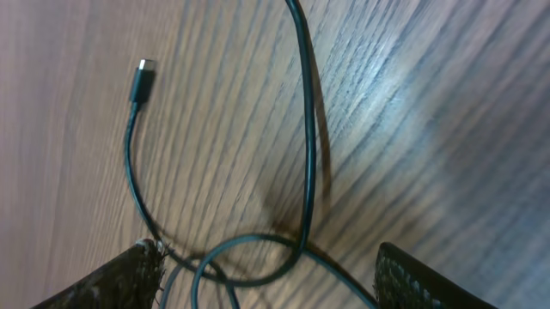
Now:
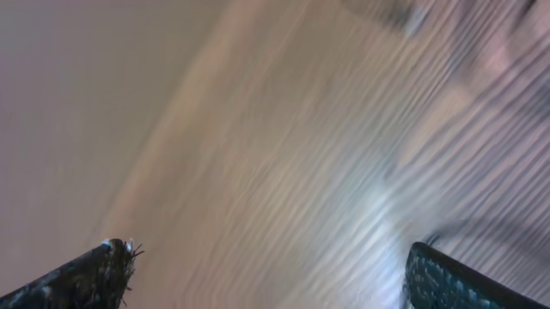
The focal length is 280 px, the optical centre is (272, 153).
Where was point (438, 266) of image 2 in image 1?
on the gripper
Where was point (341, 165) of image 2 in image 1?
out of view
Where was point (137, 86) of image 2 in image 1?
out of view
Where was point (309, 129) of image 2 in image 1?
out of view
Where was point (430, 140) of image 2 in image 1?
out of view
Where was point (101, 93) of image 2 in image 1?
out of view
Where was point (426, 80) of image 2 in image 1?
out of view
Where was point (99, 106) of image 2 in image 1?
out of view
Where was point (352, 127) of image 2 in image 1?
out of view
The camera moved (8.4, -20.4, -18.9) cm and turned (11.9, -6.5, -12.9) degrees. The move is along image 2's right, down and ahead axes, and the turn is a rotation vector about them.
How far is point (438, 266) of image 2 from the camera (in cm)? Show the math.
In image 1: it moves with the camera, so can't triangulate
Depth ≈ 7.7 cm
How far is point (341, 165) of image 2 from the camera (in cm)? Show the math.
In image 1: out of view, so can't triangulate
Depth ≈ 28.6 cm
